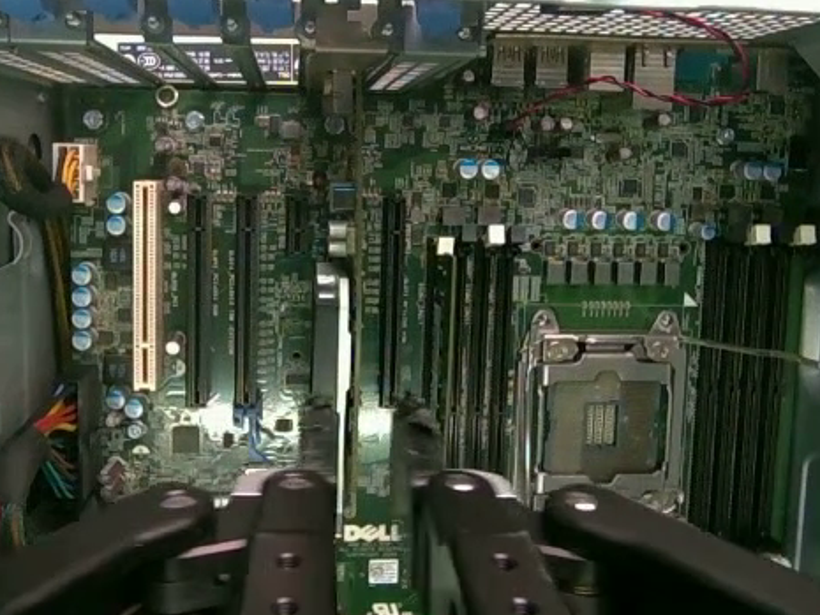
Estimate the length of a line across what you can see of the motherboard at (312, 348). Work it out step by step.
Physical span ≈ 26.6 cm
Edges: (93, 363), (702, 323)
Apparent span = √((702 - 93)² + (363 - 323)²) = 610 px
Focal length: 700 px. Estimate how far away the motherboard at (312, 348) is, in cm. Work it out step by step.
Depth = focal length · physical span / apparent span = 700 · 26.6 / 610 = 30.5 cm
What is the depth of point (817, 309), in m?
0.304
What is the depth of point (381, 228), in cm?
29.5
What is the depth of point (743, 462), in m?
0.310
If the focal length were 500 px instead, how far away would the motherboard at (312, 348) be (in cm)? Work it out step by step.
Depth = focal length · physical span / apparent span = 500 · 26.6 / 610 = 21.8 cm
